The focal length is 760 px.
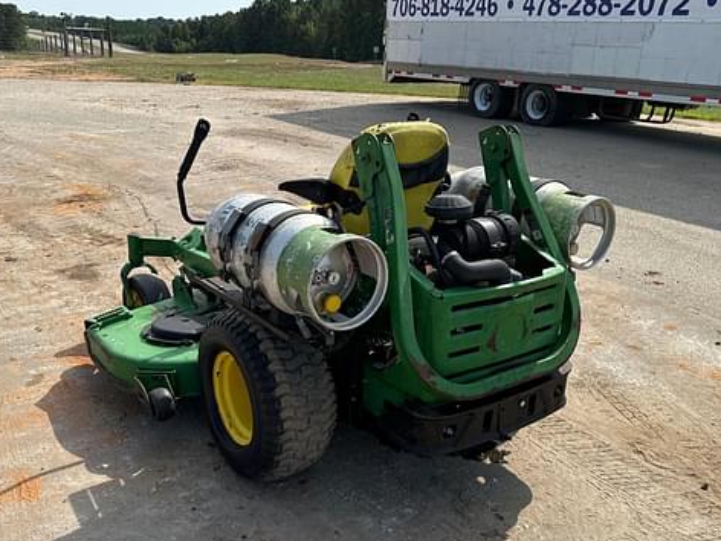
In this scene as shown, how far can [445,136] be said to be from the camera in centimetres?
344

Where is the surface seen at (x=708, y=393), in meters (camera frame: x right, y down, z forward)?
(1.97, 0.70, 4.27)

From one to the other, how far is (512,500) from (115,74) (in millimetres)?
26159

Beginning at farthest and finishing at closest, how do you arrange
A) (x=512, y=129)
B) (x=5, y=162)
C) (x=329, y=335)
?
(x=5, y=162) → (x=512, y=129) → (x=329, y=335)

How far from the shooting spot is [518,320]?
124 inches

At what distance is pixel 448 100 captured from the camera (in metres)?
21.8

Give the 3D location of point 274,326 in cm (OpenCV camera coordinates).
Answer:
(-35, 22, 306)

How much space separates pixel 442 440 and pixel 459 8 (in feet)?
49.7

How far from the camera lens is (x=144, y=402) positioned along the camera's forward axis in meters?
3.60

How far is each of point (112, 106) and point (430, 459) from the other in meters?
15.2

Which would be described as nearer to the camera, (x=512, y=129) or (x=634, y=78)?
(x=512, y=129)

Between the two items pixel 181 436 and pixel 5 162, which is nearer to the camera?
pixel 181 436

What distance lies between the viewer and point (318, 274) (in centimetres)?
272

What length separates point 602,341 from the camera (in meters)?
4.93

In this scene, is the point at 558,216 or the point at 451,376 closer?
the point at 451,376

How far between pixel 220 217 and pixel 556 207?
1.59 meters

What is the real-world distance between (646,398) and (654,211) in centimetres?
474

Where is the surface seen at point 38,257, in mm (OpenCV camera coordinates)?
(-2702, -106, 6469)

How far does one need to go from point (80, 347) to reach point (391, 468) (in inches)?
91.4

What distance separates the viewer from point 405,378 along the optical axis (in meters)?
2.98

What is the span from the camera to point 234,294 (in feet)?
11.5

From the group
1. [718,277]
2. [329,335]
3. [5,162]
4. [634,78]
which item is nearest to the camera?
[329,335]

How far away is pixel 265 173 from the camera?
9812 millimetres
